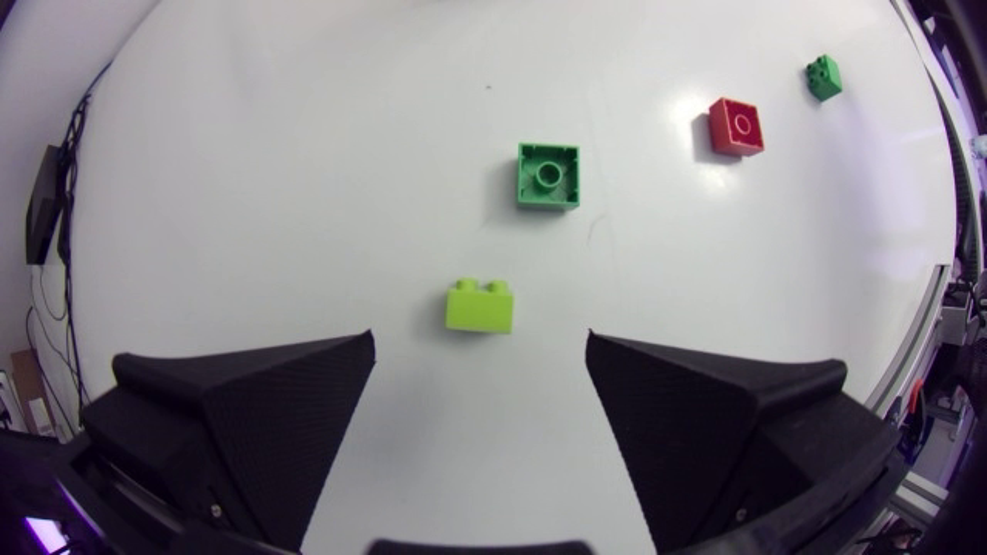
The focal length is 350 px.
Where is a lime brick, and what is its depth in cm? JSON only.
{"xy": [481, 309], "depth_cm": 16.2}
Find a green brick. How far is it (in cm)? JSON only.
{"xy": [549, 176], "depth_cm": 18.1}
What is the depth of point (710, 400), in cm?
4.9
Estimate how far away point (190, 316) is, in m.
0.211
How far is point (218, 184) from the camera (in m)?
0.211
